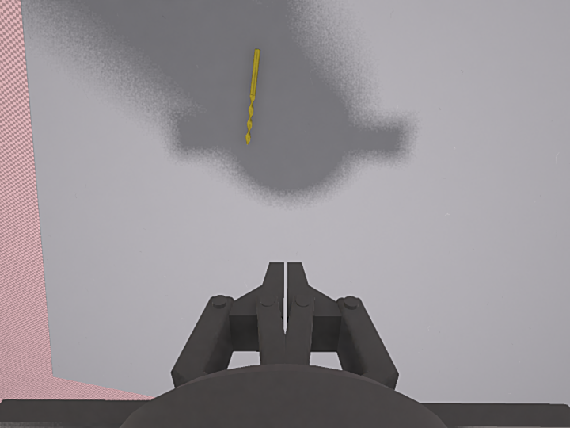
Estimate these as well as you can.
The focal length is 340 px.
From the viewpoint of this shot, is the spot at <315, 129> under 0.48 m away?
a) Yes
b) No

a

The spot at <488, 303> is how far from the camera?
a) 0.318 m
b) 0.183 m
c) 0.550 m

a

Give the depth of the spot at <100, 213> relative to the camera.
a) 0.464 m
b) 0.765 m
c) 0.282 m
d) 1.259 m

c

I need to know which is nearer the camera, the spot at <216, 189> or the spot at <412, 71>.
a) the spot at <216, 189>
b) the spot at <412, 71>

b

How far is the spot at <77, 135> located from the spot at <216, 189>?
a) 0.107 m
b) 0.058 m

a

Judge whether the spot at <24, 36> lies more than 0.14 m away from the camera.
a) No
b) Yes

b

